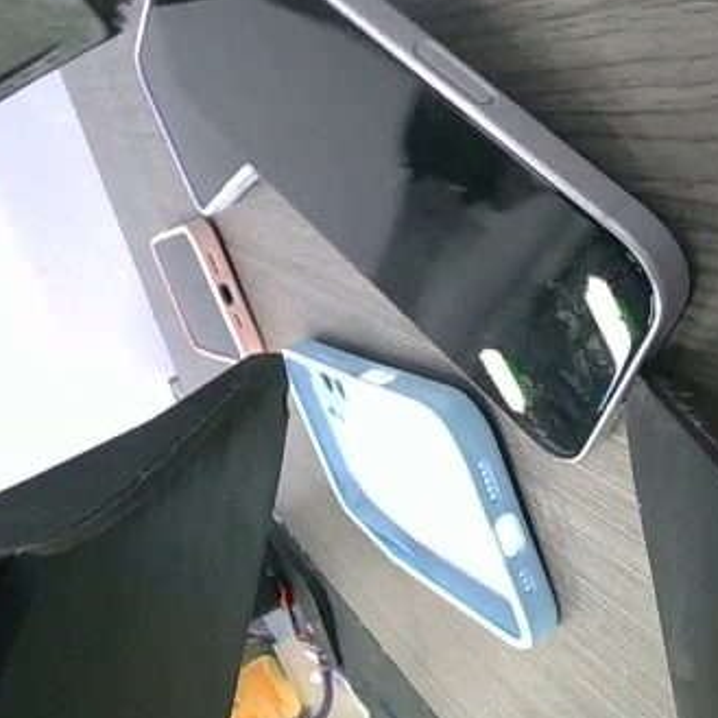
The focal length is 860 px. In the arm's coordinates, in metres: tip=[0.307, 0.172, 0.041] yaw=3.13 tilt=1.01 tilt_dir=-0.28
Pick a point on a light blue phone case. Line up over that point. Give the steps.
Light blue phone case: pixel (407, 444)
Where the gripper would land: (527, 349)
Offset right in the image ≈ -0.071 m
Offset up in the image ≈ -0.099 m
Image right, in the arm's axes = (cos(yaw), sin(yaw)) = (cos(3.13), sin(3.13)) = (-1.000, 0.012)
Image up, in the arm's axes = (-sin(yaw), cos(yaw)) = (-0.012, -1.000)
Move = offset right · image right + offset up · image up = -0.071 · (-1.000, 0.012) + (-0.099) · (-0.012, -1.000) = (0.072, 0.098) m
Target = tip + move = (0.307, 0.172) + (0.072, 0.098) = (0.379, 0.270) m
Length of the move = √(0.072² + 0.098²) = 0.122 m
Already lined up (within 0.02 m)? 0.122 ≥ 0.02, so no
